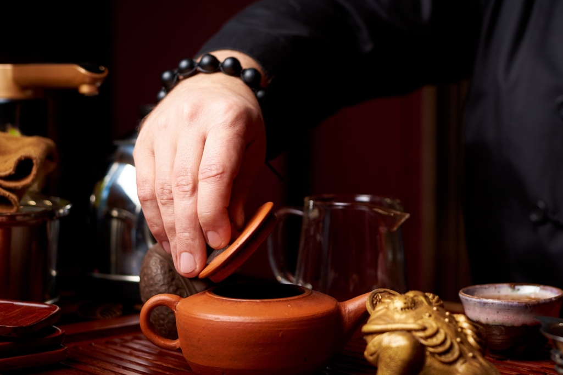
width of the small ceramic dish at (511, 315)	2.5 inches
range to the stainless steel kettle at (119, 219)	36.9 inches
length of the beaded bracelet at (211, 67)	3.2 inches
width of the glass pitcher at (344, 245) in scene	4.2 inches
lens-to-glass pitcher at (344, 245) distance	32.4 inches
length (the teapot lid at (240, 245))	2.7 inches
